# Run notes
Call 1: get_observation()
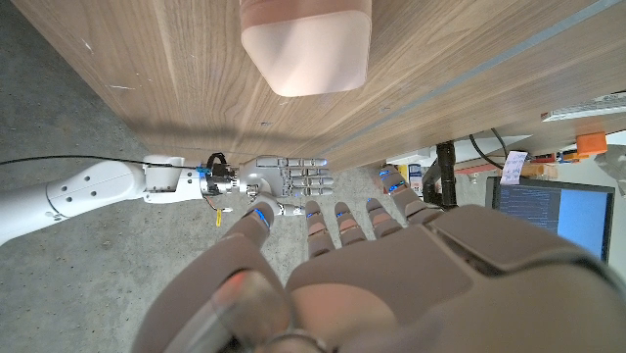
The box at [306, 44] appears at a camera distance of 16.4 cm.
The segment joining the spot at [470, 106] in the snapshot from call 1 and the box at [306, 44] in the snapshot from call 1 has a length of 36.1 cm.
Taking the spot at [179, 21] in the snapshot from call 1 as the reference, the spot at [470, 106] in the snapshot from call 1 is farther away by 17.9 cm.
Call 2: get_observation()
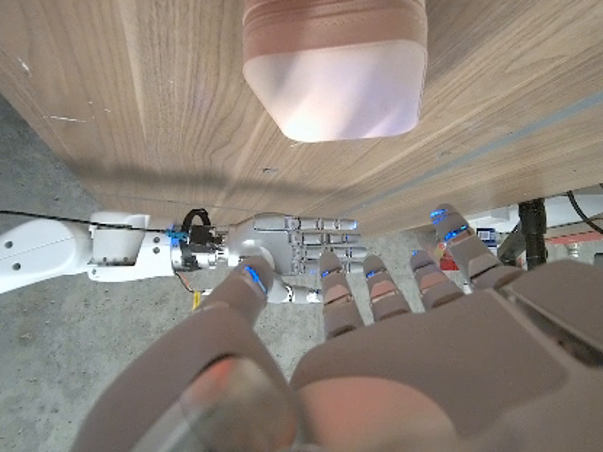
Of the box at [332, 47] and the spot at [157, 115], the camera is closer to the box at [332, 47].
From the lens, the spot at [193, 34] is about 22.3 cm away.
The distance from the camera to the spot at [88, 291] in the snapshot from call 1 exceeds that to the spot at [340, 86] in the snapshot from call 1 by 45.5 cm.
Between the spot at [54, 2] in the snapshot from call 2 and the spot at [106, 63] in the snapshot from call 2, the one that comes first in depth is the spot at [54, 2] in the snapshot from call 2.
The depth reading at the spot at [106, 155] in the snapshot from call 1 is 71.9 cm.
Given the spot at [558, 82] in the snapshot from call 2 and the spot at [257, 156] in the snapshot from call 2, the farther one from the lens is the spot at [257, 156] in the snapshot from call 2.
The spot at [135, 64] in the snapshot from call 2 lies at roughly 25.9 cm from the camera.
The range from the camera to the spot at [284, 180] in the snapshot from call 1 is 50.3 cm.
